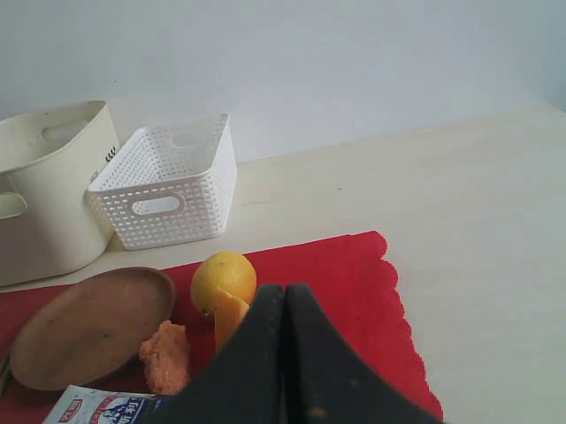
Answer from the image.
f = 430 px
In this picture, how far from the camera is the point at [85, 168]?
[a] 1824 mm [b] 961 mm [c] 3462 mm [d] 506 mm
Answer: d
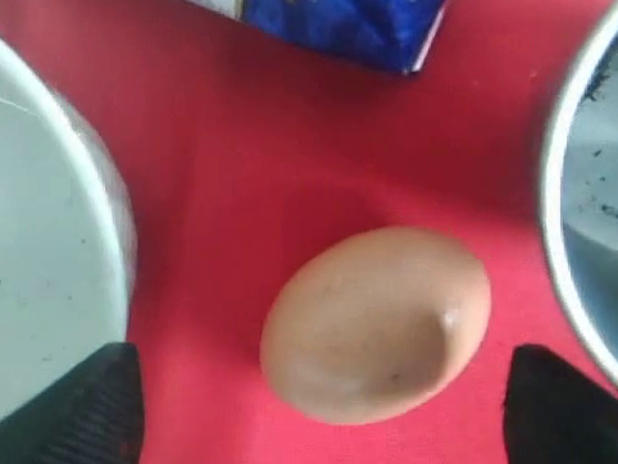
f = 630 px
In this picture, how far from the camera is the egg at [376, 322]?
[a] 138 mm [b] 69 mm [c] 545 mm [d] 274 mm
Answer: a
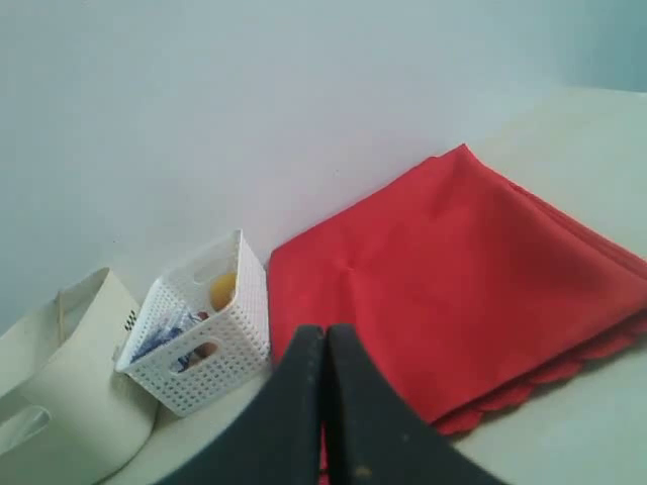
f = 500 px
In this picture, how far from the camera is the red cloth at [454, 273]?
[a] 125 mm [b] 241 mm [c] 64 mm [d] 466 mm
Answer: d
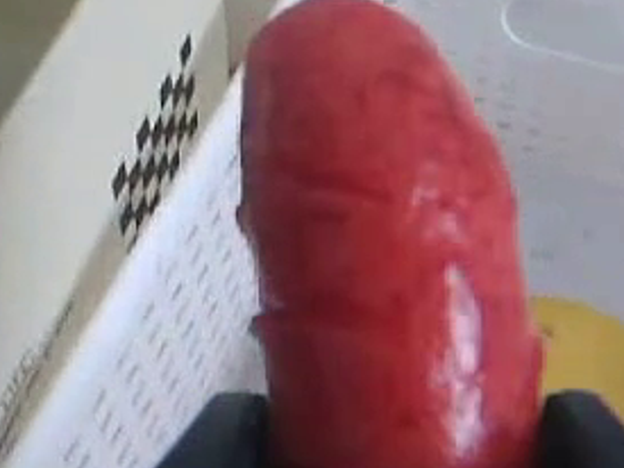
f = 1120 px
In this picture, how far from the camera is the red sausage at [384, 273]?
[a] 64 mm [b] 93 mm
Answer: b
